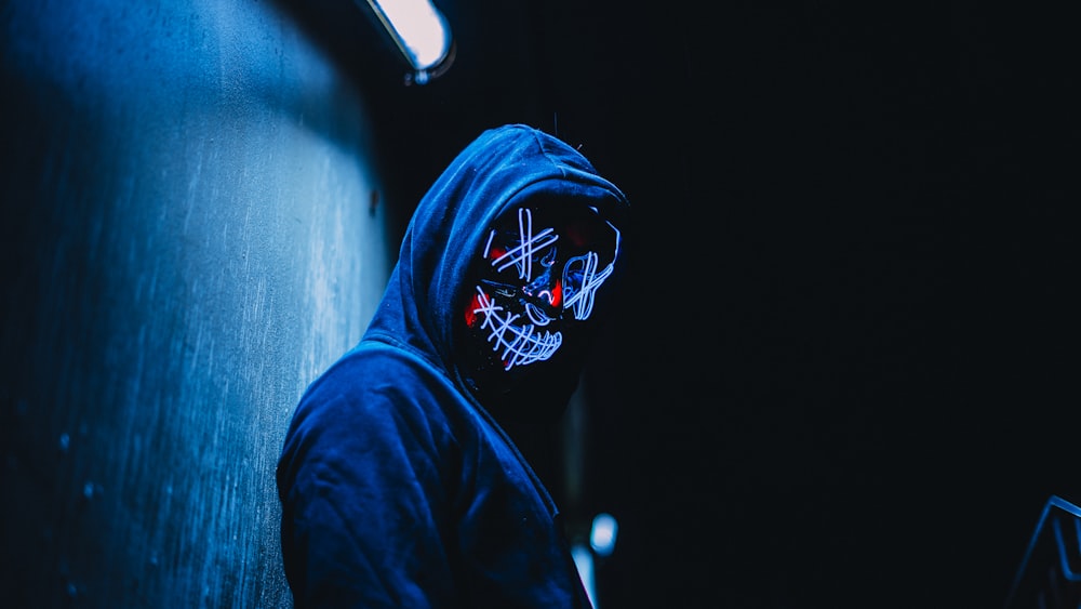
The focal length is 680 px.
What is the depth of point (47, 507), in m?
0.38
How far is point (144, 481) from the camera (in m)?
0.45
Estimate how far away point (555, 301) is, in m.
0.70
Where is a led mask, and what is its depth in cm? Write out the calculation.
Pixel: (535, 291)
Endpoints: (479, 388), (583, 207)
Apparent span = √((583 − 479)² + (388 − 207)²) = 209 px
Physical span ≈ 20.8 cm
Depth = focal length × physical span / apparent span = 680 × 20.8 / 209 = 67.7 cm
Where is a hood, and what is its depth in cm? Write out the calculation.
Pixel: (464, 230)
Endpoints: (388, 341), (557, 140)
Apparent span = √((557 − 388)² + (341 − 140)²) = 263 px
Physical span ≈ 25.1 cm
Depth = focal length × physical span / apparent span = 680 × 25.1 / 263 = 64.9 cm
